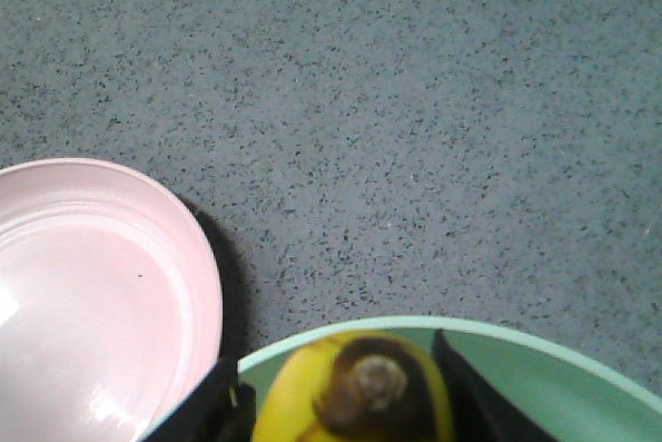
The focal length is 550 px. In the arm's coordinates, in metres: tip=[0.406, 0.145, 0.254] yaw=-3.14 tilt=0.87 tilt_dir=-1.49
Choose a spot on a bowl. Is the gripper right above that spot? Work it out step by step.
Bowl: at (98, 284)
Where the gripper would land: (342, 397)
Gap right in the image ≈ -0.134 m
Gap up in the image ≈ 0.092 m
Image right, in the arm's axes = (cos(yaw), sin(yaw)) = (cos(-3.14), sin(-3.14)) = (-1.000, -0.002)
Image up, in the arm's axes = (-sin(yaw), cos(yaw)) = (0.002, -1.000)
Move = gap right × image right + gap up × image up = -0.134 × (-1.000, -0.002) + 0.092 × (0.002, -1.000) = (0.134, -0.092) m
Target = tip + move = (0.406, 0.145) + (0.134, -0.092) = (0.540, 0.053) m
Distance to move = √(0.134² + (-0.092)²) = 0.163 m
Lined up (within 0.02 m)? 0.163 ≥ 0.02, so no
